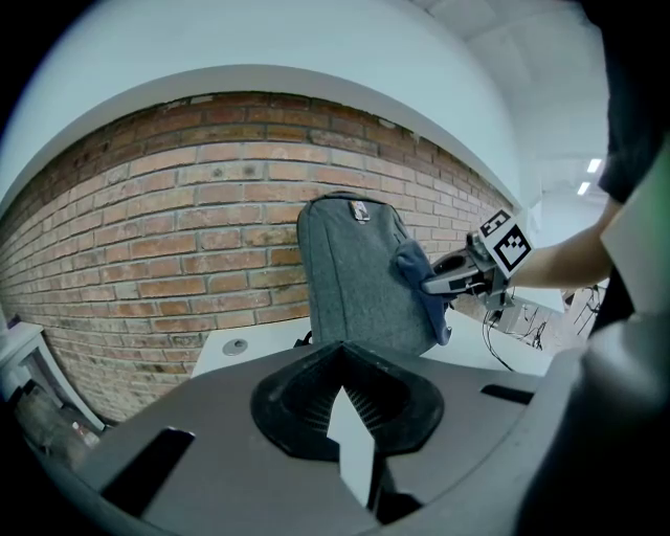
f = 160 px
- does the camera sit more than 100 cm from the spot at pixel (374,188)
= No.
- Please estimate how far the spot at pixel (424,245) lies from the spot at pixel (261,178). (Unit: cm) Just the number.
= 66
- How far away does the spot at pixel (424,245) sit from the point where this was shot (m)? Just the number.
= 0.64
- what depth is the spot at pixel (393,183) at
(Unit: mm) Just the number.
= 516
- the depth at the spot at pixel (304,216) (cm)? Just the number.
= 34
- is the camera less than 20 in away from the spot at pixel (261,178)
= Yes.
